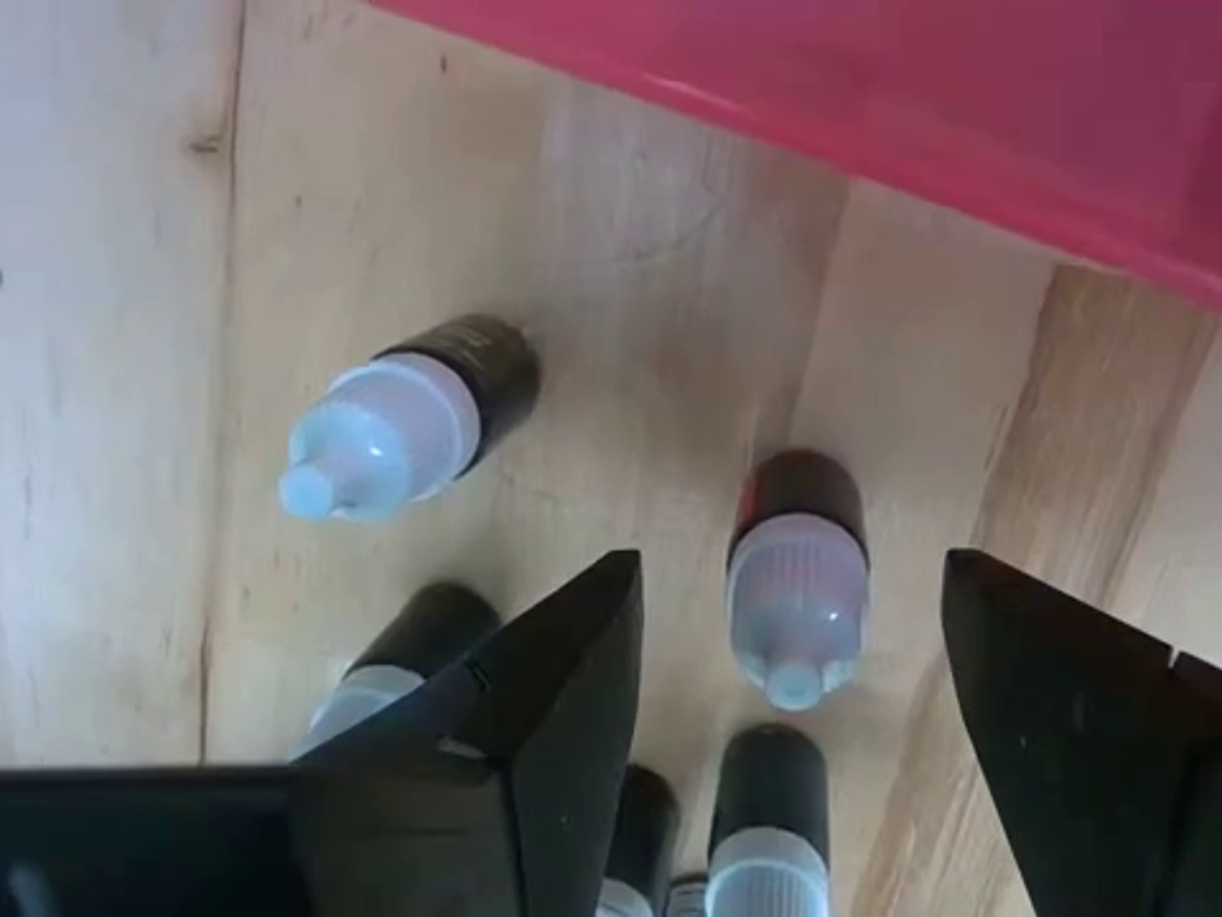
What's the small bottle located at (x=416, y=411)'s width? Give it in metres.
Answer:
0.017 metres
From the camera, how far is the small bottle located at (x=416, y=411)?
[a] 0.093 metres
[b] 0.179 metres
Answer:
[a] 0.093 metres
